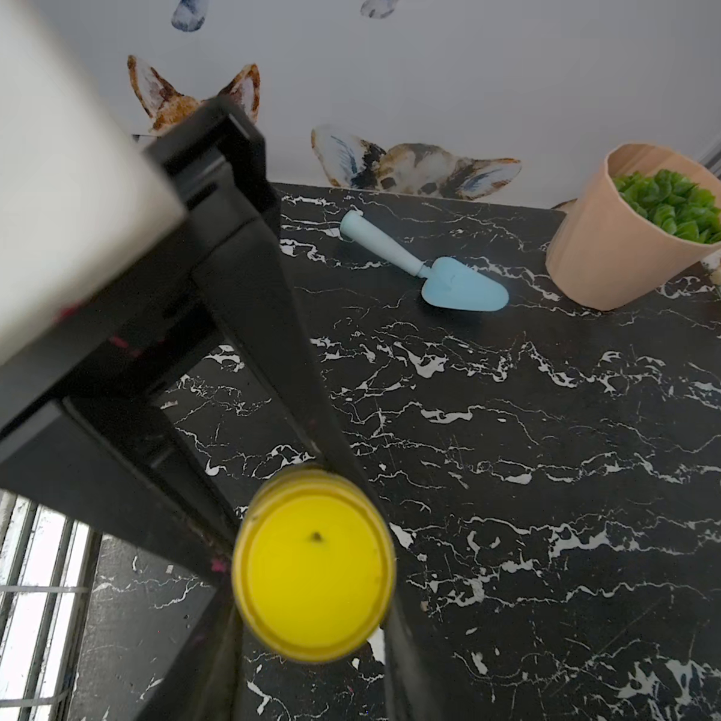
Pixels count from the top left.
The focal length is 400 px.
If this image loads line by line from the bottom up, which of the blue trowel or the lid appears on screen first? the lid
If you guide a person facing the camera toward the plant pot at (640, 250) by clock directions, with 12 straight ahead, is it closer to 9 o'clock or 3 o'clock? 9 o'clock
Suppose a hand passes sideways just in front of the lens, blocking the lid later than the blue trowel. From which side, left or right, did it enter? right
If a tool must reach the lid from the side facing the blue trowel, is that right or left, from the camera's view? right
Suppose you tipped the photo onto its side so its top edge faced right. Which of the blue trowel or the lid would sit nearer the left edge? the lid
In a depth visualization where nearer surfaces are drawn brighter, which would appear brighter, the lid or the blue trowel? the lid
